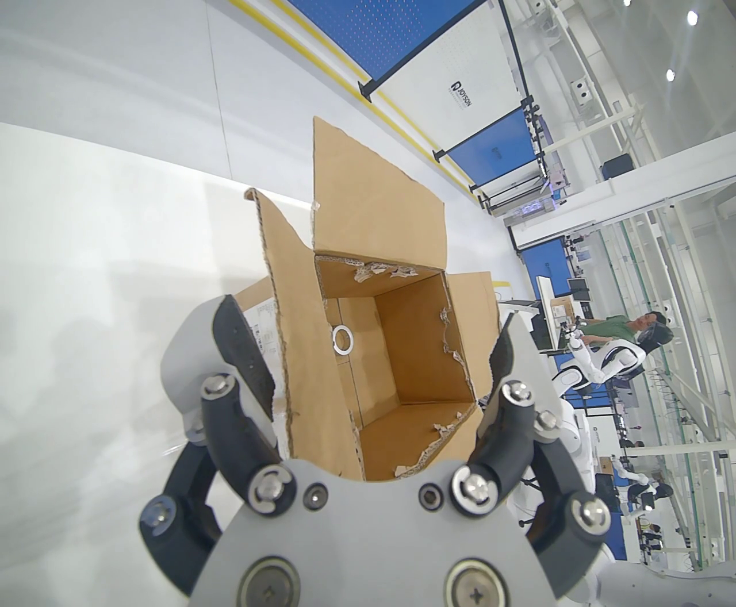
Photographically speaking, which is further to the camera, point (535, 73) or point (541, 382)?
point (535, 73)

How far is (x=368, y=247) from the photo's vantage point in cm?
30.3

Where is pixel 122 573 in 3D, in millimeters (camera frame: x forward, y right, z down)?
(204, -212, 229)

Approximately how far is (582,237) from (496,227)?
181.3 cm

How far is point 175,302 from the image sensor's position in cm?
29.9

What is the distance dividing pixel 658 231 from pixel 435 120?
4971 mm

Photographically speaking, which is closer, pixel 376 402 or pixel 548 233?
pixel 376 402

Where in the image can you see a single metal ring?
(342, 339)

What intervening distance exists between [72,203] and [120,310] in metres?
0.11

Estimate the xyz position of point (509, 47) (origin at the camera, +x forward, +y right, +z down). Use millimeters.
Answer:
(2070, 1098, -2068)

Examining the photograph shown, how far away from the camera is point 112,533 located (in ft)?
0.69

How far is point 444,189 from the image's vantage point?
121.96 inches

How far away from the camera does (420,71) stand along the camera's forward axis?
2.08 m

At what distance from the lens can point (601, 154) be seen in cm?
464.8

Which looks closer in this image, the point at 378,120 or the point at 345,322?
the point at 345,322

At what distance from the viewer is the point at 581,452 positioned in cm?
52.8

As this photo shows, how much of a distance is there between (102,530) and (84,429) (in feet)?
0.28

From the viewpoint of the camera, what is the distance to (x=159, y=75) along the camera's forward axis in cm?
92.2
